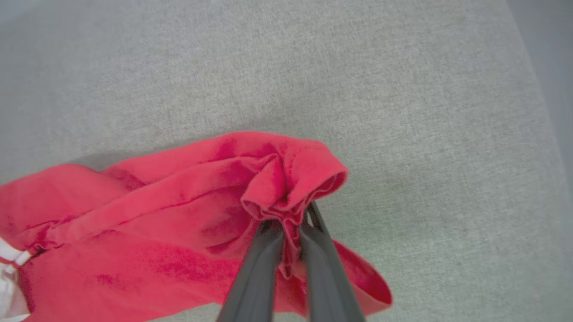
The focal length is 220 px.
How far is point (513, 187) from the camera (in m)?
0.155
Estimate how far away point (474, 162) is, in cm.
16.1
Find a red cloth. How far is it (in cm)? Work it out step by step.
Pixel: (156, 232)
Opposite edges: (164, 151), (193, 307)
Apparent size = sqrt((193 - 164)^2 + (307 - 151)^2) = 159 px
Actual size ≈ 12.5 cm
Depth = focal length * actual size / apparent size = 220 * 12.5 / 159 = 17.3 cm
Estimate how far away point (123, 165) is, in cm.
18.5
